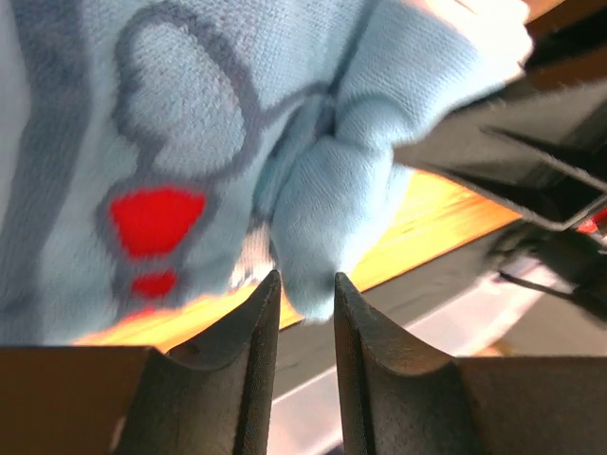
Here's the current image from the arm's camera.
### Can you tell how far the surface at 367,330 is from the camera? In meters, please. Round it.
Roughly 0.09 meters

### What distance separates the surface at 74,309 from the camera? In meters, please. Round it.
Roughly 0.13 meters

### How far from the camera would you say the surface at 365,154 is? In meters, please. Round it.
Roughly 0.13 meters

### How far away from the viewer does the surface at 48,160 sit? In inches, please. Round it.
Roughly 4 inches

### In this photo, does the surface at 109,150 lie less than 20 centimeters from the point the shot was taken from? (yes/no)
Yes

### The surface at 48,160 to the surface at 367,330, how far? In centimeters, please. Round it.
Roughly 10 centimeters

